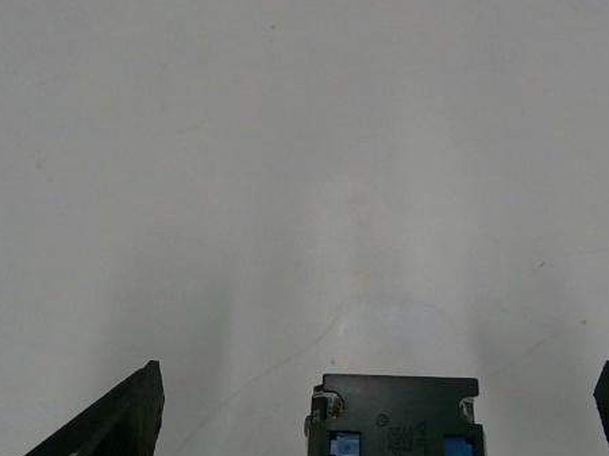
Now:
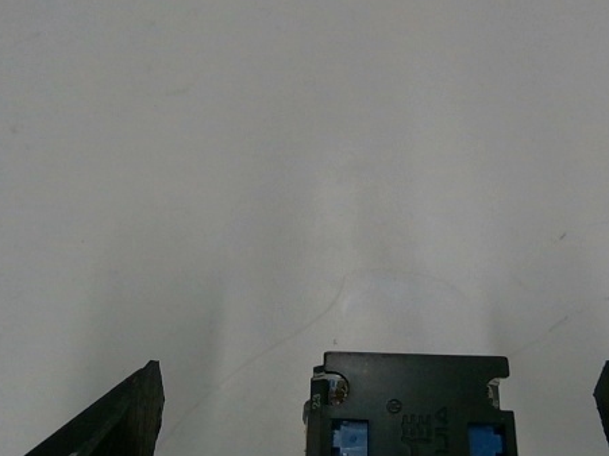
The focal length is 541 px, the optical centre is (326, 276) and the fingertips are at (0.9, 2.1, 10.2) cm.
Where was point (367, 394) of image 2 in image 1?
[359, 409]
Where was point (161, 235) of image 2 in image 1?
[173, 263]
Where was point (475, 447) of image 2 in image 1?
[450, 454]
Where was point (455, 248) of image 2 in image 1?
[443, 275]
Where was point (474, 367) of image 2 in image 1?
[449, 387]
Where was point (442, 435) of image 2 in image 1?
[421, 444]
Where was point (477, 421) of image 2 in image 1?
[451, 433]
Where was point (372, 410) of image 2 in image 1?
[363, 423]
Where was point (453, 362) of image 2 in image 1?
[431, 382]
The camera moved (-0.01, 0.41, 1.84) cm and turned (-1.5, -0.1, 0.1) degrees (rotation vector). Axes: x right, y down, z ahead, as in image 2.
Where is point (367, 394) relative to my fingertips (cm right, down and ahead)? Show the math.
Match in image 1: (359, 409)
Lens distortion: small
Without the rotation = (359, 409) rotated by (1.5, 0.1, -0.1) degrees = (360, 394)
Disparity in x = 360 − 367 = -7 px, too small to triangulate
Estimated depth ≈ 9.6 cm
Right of the camera = (x − centre x) × depth / focal length = (367 − 326) × 9.6 / 541 = 0.7 cm
Down from the camera = (y − centre y) × depth / focal length = (394 − 276) × 9.6 / 541 = 2.1 cm
From the fingertips = (right, down, depth) − fingertips = (0.7, 2.1, 9.6) − (0.9, 2.1, 10.2) = (-0.2, 0.0, -0.6) cm
Would the fingertips close on that exact spot? yes
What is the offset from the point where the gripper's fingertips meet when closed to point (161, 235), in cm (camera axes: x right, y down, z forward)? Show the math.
Match in image 1: (173, 263)
Lens distortion: small
Without the rotation = (173, 263) rotated by (1.5, 0.1, -0.1) degrees = (174, 249)
Disparity in y = 249 − 235 = 14 px
Pixels from centre = 249 − 276 = -27 px
Depth = (focal length × move down − pixels from centre × move ahead) / disparity = (541 × 0.41 − (-27) × 1.84) / 14 = (221.81 − (-49.68)) / 14 = 271.49 / 14 = 19.4 cm
Right of the camera = (x − centre x) × depth / focal length = (161 − 326) × 19.4 / 541 = -5.9 cm
Down from the camera = (y − centre y) × depth / focal length = (235 − 276) × 19.4 / 541 = -1.5 cm
From the fingertips = (right, down, depth) − fingertips = (-5.9, -1.5, 19.4) − (0.9, 2.1, 10.2) = (-6.8, -3.6, 9.2) cm
Would the fingertips close on that exact spot? no
